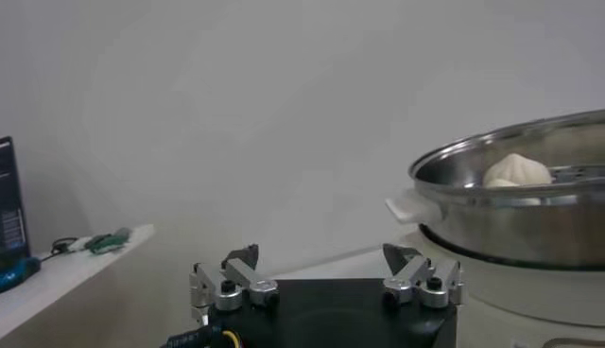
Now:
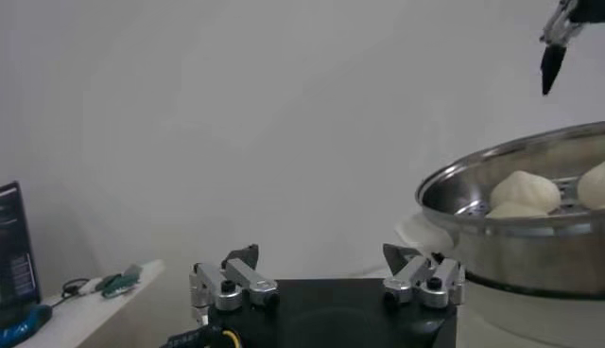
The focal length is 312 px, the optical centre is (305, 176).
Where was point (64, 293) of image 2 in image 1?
[54, 250]
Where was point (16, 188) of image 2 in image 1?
[9, 143]
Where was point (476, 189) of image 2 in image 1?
[471, 172]
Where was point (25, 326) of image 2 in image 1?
[12, 275]
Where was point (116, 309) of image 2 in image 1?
[105, 265]
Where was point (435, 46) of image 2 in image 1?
[442, 29]
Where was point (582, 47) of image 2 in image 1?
[589, 40]
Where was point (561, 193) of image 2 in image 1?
[553, 178]
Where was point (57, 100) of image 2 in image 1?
[54, 57]
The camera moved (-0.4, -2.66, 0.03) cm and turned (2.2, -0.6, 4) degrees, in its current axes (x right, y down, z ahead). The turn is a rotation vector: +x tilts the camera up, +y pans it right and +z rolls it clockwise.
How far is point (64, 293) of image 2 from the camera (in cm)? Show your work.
In image 1: (54, 250)
Lens distortion: small
Corrected for the turn = (54, 250) rotated by (-2.2, 0.6, -4) degrees = (63, 279)
Disparity in y = 279 - 293 = -14 px
Pixels from centre = 279 - 176 = 103 px
Depth = (focal length * move down - pixels from centre * move ahead) / disparity = (312 * (-2.66) - 103 * 0.03) / (-14) = (-829.92 - 3.09) / (-14) = -833.01 / (-14) = 59.5 cm
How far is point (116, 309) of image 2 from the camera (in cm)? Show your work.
In image 1: (105, 265)
Lens distortion: small
Corrected for the turn = (105, 265) rotated by (-2.2, 0.6, -4) degrees = (114, 291)
Disparity in y = 291 - 309 = -18 px
Pixels from centre = 291 - 176 = 115 px
Depth = (focal length * move down - pixels from centre * move ahead) / disparity = (312 * (-2.66) - 115 * 0.03) / (-18) = (-829.92 - 3.45) / (-18) = -833.37 / (-18) = 46.3 cm
